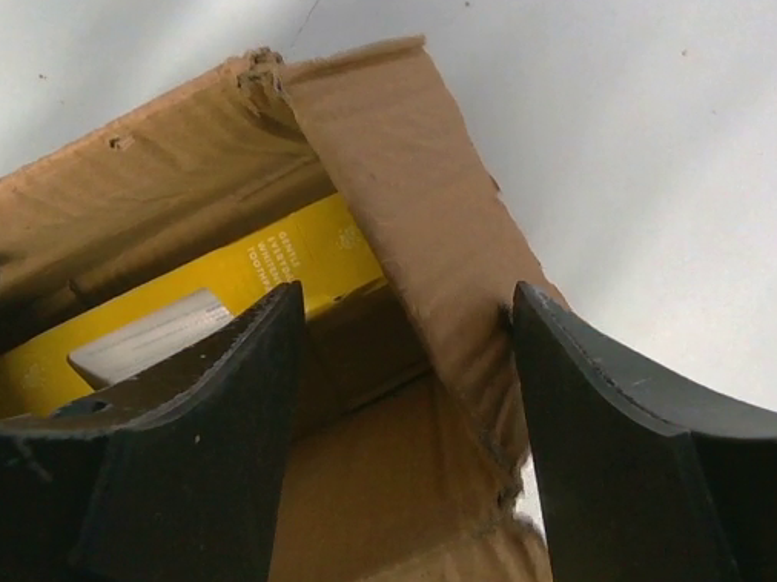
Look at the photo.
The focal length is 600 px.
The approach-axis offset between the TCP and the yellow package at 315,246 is 5.4 centimeters.
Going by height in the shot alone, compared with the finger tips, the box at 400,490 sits lower.
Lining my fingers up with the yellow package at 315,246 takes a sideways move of 3.2 centimeters to the left.
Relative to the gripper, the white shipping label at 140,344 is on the left.
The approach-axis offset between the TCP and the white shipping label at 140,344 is 2.4 centimeters.
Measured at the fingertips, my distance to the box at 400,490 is 6.1 centimeters.
